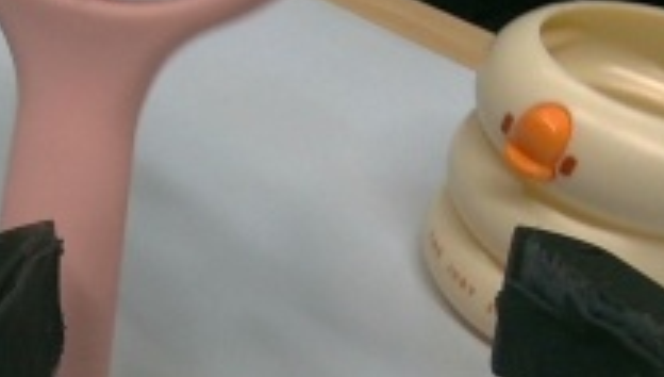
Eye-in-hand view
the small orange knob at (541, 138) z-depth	0.209 metres.
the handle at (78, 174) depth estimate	0.117 metres.
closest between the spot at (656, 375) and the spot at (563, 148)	The spot at (656, 375).
